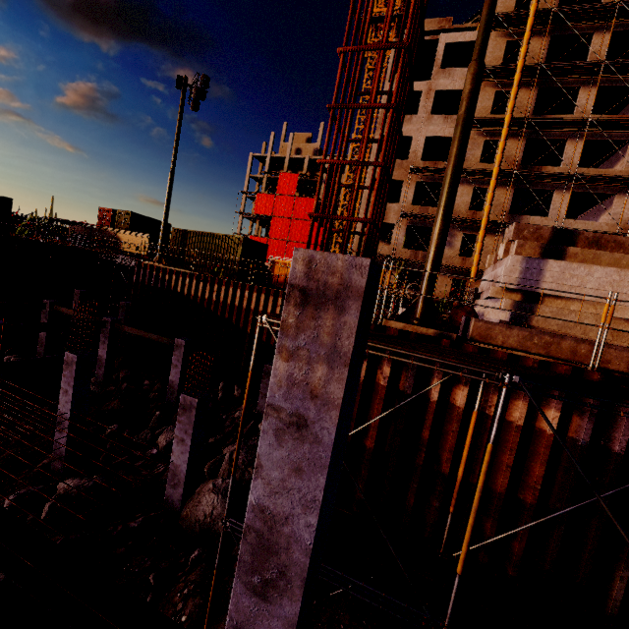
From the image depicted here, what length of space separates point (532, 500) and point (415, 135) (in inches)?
1213

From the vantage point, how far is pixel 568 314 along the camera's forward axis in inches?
327

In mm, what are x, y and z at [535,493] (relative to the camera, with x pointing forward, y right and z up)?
(5723, 4015, -3264)

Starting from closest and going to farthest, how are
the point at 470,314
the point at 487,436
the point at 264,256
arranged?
the point at 487,436 < the point at 470,314 < the point at 264,256

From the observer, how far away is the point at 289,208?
187 feet

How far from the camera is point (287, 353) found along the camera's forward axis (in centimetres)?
245

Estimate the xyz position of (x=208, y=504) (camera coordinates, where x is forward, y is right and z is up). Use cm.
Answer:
(894, -300, -540)

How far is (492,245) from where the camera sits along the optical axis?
1057 inches

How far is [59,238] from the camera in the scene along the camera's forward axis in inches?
1487

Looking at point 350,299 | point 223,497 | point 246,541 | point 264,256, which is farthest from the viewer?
point 264,256

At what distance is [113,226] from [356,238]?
98.1ft

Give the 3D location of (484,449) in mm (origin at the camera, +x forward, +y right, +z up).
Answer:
(5984, 3226, -2571)

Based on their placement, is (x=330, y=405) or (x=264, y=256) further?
(x=264, y=256)

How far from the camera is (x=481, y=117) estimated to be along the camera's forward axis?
2541 centimetres

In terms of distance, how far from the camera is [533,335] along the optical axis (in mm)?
6871

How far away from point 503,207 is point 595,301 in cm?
2196

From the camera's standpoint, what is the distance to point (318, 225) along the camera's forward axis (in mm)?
2561

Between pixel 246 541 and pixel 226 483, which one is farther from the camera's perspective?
pixel 226 483

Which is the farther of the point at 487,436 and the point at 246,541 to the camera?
the point at 487,436

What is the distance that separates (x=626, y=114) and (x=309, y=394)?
128 ft

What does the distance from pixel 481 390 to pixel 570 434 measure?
65.5 inches

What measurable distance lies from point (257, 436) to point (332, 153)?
1287cm

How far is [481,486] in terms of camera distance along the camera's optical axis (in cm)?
453
